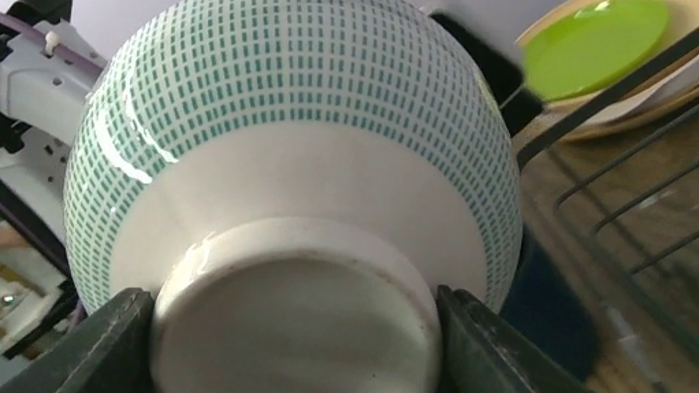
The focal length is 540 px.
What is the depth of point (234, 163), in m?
0.089
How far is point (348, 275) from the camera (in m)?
0.078
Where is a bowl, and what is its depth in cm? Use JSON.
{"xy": [292, 162], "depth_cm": 8.8}
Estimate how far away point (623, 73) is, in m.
0.440
